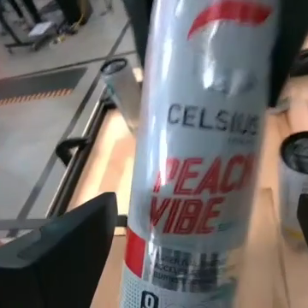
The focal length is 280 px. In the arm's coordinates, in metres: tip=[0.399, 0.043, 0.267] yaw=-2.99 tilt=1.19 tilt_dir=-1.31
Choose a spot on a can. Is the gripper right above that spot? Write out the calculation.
Can: at (201, 171)
Spot straight below the gripper: (208, 205)
Error right in the image ≈ 0.001 m
Error up in the image ≈ 0.001 m
Image right, in the arm's axes = (cos(yaw), sin(yaw)) = (cos(-2.99), sin(-2.99)) = (-0.989, -0.151)
Image up, in the arm's axes = (-sin(yaw), cos(yaw)) = (0.151, -0.989)
Move = error right * image right + error up * image up = 0.001 * (-0.989, -0.151) + 0.001 * (0.151, -0.989) = (-0.001, -0.001) m
Target = tip + move = (0.399, 0.043) + (-0.001, -0.001) = (0.398, 0.042) m
Length of the move = sqrt((-0.001)^2 + (-0.001)^2) = 0.001 m
Lined up (within 0.02 m)? 0.001 < 0.02, so yes
